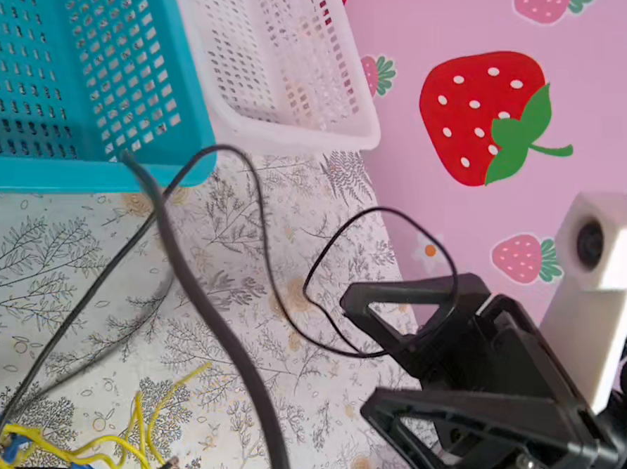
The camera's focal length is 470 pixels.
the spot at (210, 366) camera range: 0.401 metres
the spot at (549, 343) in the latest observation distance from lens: 0.229 metres
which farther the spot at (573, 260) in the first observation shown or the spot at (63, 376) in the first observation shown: the spot at (63, 376) in the first observation shown
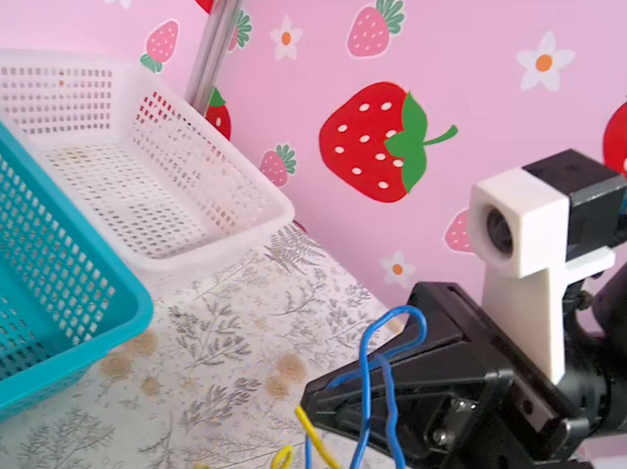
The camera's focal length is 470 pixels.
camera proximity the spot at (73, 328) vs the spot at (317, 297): the spot at (73, 328)
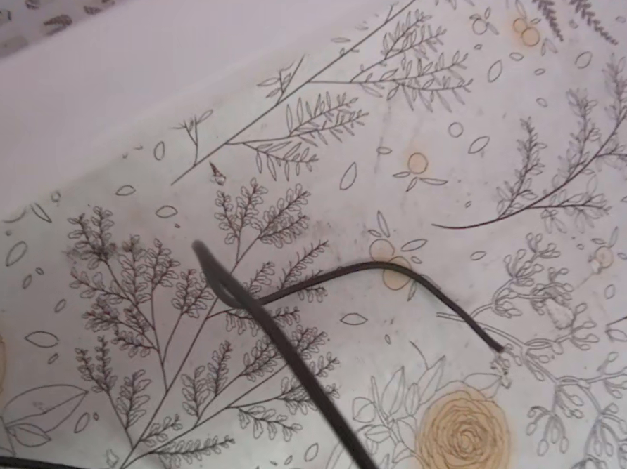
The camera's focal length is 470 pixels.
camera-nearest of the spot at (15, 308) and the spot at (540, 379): the spot at (15, 308)
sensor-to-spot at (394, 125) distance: 0.193 metres
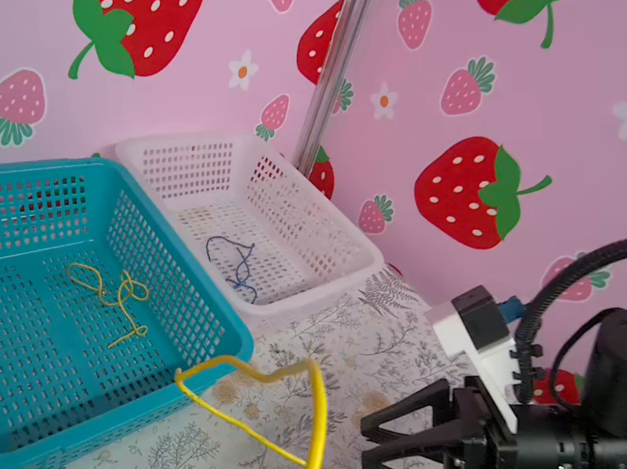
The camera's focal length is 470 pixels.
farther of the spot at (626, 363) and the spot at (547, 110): the spot at (547, 110)
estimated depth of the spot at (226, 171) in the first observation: 0.499 metres
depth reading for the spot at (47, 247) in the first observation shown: 0.329 metres
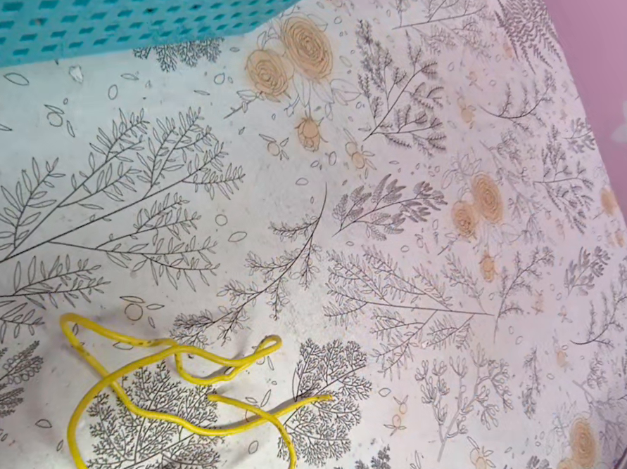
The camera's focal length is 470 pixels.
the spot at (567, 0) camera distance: 0.598 metres
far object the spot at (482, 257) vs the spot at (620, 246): the spot at (620, 246)
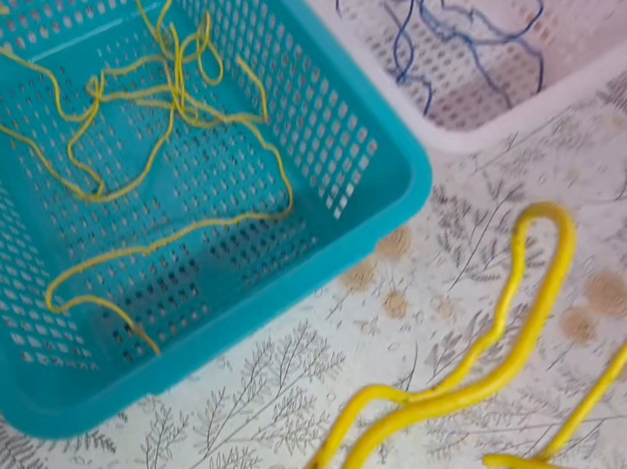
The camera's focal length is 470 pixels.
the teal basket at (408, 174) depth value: 0.286 metres
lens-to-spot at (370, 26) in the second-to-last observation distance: 0.351 metres
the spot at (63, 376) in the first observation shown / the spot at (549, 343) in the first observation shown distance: 0.298 metres
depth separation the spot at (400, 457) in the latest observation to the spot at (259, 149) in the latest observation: 0.083 metres
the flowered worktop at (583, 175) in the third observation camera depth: 0.212 metres
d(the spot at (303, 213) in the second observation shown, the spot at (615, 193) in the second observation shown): 0.701 metres
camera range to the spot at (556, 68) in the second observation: 0.629 metres
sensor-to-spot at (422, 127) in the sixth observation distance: 0.296 metres
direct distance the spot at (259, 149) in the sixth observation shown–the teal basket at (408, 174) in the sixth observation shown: 0.154 metres
